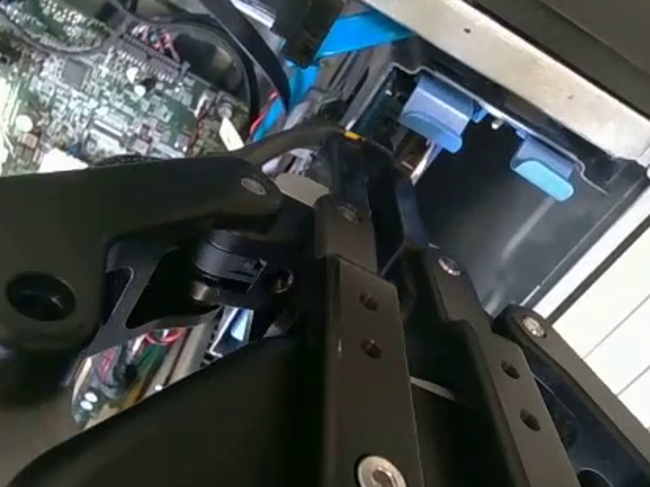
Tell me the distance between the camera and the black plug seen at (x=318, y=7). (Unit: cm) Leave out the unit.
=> 10.5
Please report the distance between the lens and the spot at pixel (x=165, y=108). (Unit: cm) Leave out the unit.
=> 30.4
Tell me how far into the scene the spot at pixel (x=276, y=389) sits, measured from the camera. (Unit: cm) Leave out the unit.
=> 8.5
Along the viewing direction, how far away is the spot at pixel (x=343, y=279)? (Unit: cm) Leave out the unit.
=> 10.0
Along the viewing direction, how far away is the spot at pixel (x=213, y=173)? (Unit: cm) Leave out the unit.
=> 11.1
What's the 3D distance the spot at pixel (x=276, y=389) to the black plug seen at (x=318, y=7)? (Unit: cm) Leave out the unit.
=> 6.4
